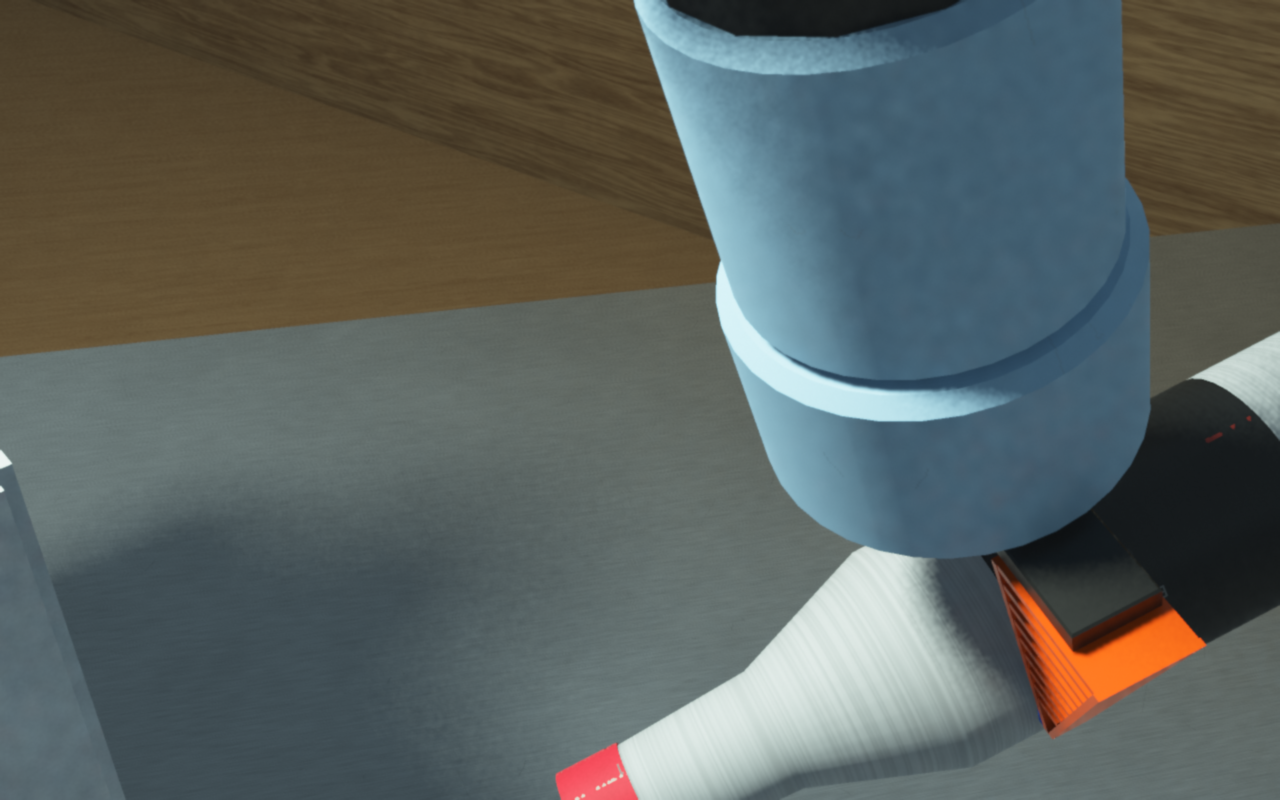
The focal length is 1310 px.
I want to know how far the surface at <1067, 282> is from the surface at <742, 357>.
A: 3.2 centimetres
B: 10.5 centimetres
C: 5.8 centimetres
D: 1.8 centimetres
C
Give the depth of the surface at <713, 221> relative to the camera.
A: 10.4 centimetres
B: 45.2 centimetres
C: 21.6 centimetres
C
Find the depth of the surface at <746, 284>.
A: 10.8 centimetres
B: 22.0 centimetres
B
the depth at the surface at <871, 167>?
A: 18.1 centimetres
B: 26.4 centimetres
A
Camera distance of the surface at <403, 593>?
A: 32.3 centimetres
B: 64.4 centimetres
B
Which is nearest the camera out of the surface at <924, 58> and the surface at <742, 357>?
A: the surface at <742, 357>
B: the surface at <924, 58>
B
